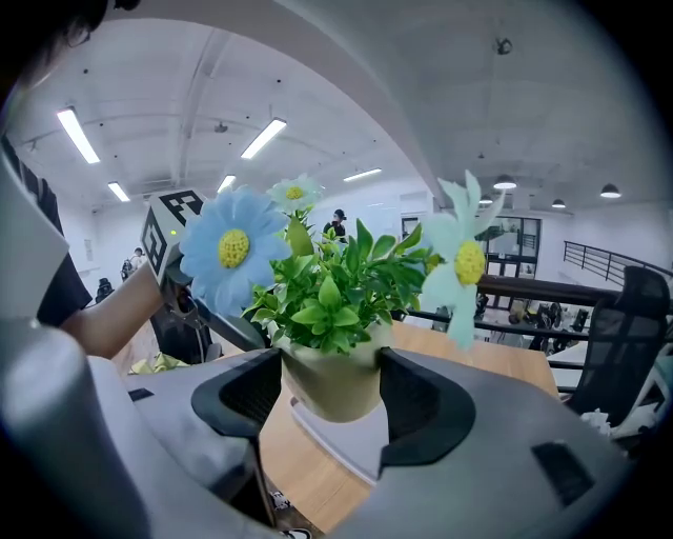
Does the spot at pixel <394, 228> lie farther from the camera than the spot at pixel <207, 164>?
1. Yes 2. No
1

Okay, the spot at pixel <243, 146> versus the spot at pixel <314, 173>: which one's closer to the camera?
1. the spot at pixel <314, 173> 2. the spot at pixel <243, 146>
2

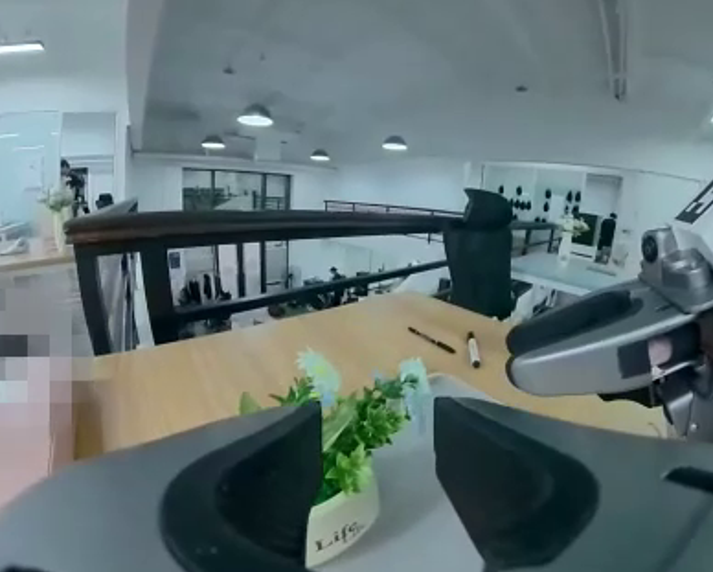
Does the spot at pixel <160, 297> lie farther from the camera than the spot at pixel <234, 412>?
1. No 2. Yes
2

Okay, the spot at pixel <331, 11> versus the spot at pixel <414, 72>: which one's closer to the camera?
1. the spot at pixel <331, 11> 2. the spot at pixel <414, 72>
1

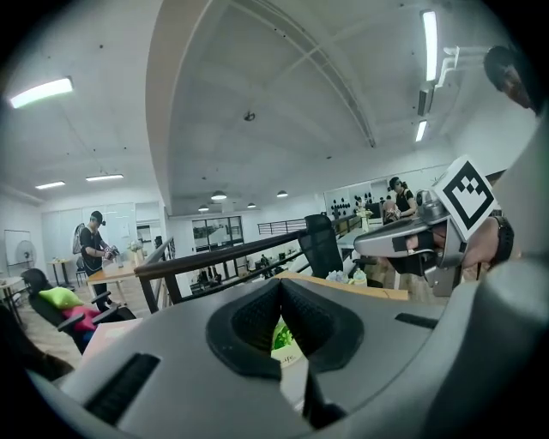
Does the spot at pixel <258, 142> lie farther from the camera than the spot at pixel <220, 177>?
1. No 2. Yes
1

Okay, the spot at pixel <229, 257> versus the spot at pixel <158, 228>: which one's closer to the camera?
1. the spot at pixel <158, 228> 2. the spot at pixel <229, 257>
2

